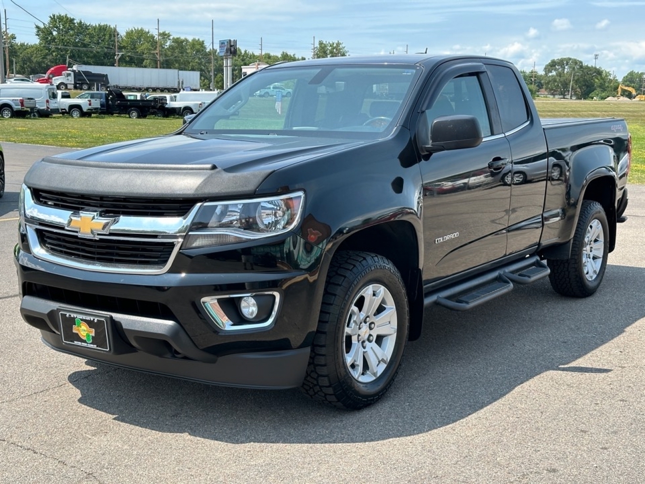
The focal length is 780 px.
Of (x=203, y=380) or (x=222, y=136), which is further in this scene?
(x=222, y=136)

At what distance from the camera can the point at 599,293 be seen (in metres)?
6.84

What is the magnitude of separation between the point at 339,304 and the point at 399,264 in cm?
83

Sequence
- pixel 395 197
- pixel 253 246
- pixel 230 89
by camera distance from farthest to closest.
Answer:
1. pixel 230 89
2. pixel 395 197
3. pixel 253 246

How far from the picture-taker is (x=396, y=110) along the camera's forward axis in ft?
15.3

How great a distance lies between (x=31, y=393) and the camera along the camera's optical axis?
4.27 meters

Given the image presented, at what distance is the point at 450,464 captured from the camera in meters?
3.48

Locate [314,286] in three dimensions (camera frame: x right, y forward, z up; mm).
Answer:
(-37, 3654, -206)

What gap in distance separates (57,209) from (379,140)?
1.74 m

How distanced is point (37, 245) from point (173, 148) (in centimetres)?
88

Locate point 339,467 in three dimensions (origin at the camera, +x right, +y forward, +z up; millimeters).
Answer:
(75, 3445, -990)

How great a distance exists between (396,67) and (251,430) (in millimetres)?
2527

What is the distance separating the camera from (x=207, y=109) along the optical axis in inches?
220

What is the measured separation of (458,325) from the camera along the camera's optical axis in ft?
18.9

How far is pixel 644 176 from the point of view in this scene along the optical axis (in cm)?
1702

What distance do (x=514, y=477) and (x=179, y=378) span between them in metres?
1.59

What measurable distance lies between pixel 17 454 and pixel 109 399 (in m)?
0.73

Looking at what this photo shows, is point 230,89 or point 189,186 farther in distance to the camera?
point 230,89

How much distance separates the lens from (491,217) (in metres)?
5.13

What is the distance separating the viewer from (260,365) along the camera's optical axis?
3627 millimetres

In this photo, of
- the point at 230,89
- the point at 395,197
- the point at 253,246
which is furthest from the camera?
the point at 230,89

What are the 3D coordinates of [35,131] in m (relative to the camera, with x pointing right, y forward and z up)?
(-11.58, 31.59, 4.46)
